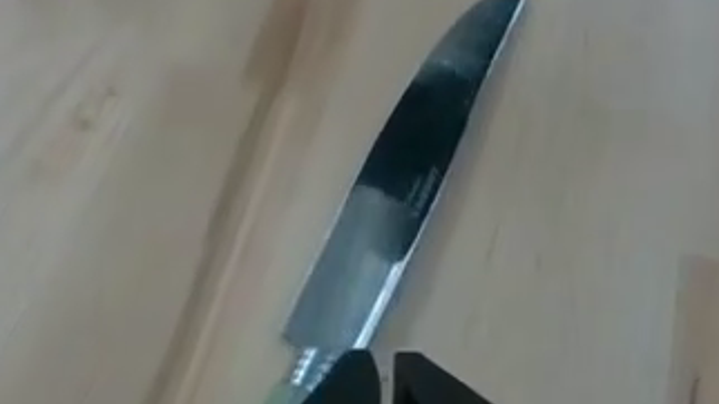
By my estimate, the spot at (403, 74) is 18.5cm from the camera.
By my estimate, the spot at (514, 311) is 15.5cm from the camera.
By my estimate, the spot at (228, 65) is 18.2cm from the camera.
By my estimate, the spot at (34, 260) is 15.3cm from the camera.
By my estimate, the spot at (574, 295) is 15.8cm from the camera.
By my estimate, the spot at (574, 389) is 14.8cm from the camera.
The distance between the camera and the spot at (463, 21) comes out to 19.4cm.
